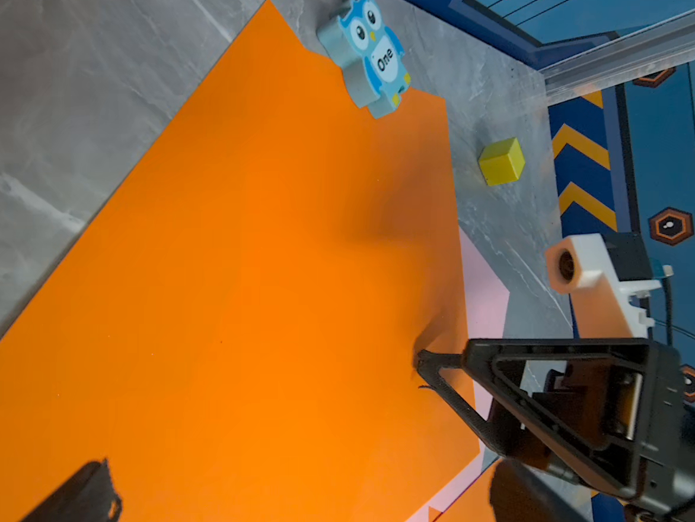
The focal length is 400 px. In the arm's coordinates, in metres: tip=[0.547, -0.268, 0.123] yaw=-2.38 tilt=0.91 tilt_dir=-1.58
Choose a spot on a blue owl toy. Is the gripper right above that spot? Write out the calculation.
Blue owl toy: pixel (362, 46)
Going straight down, the gripper lands at: (147, 409)
Gap right in the picture ≈ 0.117 m
Gap up in the picture ≈ 0.197 m
Picture right, in the arm's axes = (cos(yaw), sin(yaw)) = (cos(-2.38), sin(-2.38)) = (-0.724, -0.690)
Picture up, in the arm's axes = (-sin(yaw), cos(yaw)) = (0.690, -0.724)
Move = gap right × picture right + gap up × picture up = 0.117 × (-0.724, -0.690) + 0.197 × (0.690, -0.724) = (0.051, -0.223) m
Target = tip + move = (0.547, -0.268) + (0.051, -0.223) = (0.598, -0.491) m
Distance to move = √(0.051² + (-0.223)²) = 0.229 m
Lined up (within 0.02 m)? 0.229 ≥ 0.02, so no
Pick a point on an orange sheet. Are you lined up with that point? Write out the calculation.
Orange sheet: pixel (204, 355)
Going straight down, the gripper lands at: (147, 409)
Gap right in the picture ≈ 0.026 m
Gap up in the picture ≈ 0.020 m
Picture right, in the arm's axes = (cos(yaw), sin(yaw)) = (cos(-2.38), sin(-2.38)) = (-0.724, -0.690)
Picture up, in the arm's axes = (-sin(yaw), cos(yaw)) = (0.690, -0.724)
Move = gap right × picture right + gap up × picture up = 0.026 × (-0.724, -0.690) + 0.020 × (0.690, -0.724) = (-0.005, -0.032) m
Target = tip + move = (0.547, -0.268) + (-0.005, -0.032) = (0.542, -0.300) m
Distance to move = √((-0.005)² + (-0.032)²) = 0.032 m
Lined up (within 0.02 m)? 0.032 ≥ 0.02, so no
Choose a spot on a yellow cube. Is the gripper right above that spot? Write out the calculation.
Yellow cube: pixel (501, 160)
Going straight down, the gripper lands at: (147, 409)
Gap right in the picture ≈ 0.315 m
Gap up in the picture ≈ 0.174 m
Picture right, in the arm's axes = (cos(yaw), sin(yaw)) = (cos(-2.38), sin(-2.38)) = (-0.724, -0.690)
Picture up, in the arm's axes = (-sin(yaw), cos(yaw)) = (0.690, -0.724)
Move = gap right × picture right + gap up × picture up = 0.315 × (-0.724, -0.690) + 0.174 × (0.690, -0.724) = (-0.108, -0.343) m
Target = tip + move = (0.547, -0.268) + (-0.108, -0.343) = (0.439, -0.611) m
Distance to move = √((-0.108)² + (-0.343)²) = 0.360 m
Lined up (within 0.02 m)? 0.360 ≥ 0.02, so no
